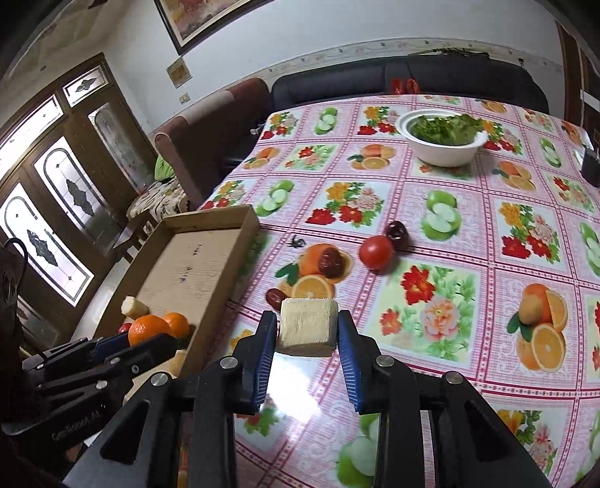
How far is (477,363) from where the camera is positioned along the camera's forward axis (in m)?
0.129

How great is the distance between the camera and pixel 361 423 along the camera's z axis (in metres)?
0.133

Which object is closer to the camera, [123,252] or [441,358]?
[441,358]

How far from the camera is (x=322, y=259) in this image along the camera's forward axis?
0.775 ft

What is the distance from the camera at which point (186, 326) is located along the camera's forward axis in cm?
22.0

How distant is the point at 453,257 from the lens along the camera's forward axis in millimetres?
202

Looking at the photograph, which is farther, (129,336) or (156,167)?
(156,167)

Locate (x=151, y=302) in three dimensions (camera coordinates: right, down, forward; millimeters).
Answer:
(-217, 82, 287)

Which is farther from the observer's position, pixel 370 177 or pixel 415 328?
pixel 370 177

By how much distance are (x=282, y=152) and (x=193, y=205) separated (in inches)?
47.84

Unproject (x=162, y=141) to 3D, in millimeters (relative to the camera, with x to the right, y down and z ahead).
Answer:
(-779, -589, 1087)

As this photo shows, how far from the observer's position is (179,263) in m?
0.328

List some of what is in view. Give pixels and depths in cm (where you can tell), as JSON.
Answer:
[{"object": "black sofa", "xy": [452, 75]}, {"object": "dark plum", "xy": [398, 232], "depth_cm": 22.2}, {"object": "flowered tablecloth", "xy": [452, 230], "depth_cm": 22.2}, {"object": "brown armchair", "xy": [206, 138], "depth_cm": 126.3}, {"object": "tomato", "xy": [376, 252], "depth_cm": 21.1}]

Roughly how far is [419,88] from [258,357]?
1383 millimetres

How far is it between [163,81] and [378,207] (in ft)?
9.407

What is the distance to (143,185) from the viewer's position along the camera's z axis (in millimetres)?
2691

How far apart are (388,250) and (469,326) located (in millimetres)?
104

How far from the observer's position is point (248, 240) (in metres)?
0.301
